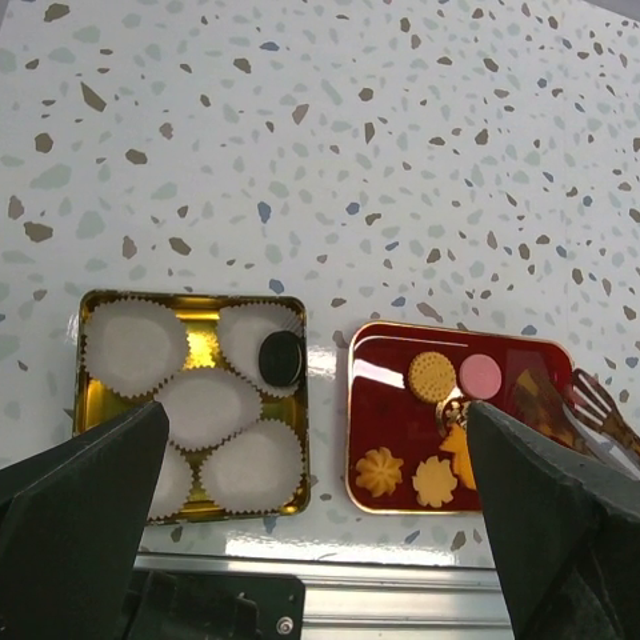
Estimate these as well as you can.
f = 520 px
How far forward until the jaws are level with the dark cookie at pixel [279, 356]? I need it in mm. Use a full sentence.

The gripper's remaining advance to be level with the dark cookie at pixel [279, 356] is 187 mm.

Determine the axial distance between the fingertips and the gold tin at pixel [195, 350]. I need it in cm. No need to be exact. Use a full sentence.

The fingertips would draw even with the gold tin at pixel [195, 350] after a forward move of 18 cm.

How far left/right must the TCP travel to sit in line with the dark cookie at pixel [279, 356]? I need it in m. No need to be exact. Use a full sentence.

The lateral move that lines the hand up with the dark cookie at pixel [279, 356] is 0.04 m left.

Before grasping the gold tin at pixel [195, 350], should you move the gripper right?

Nope.

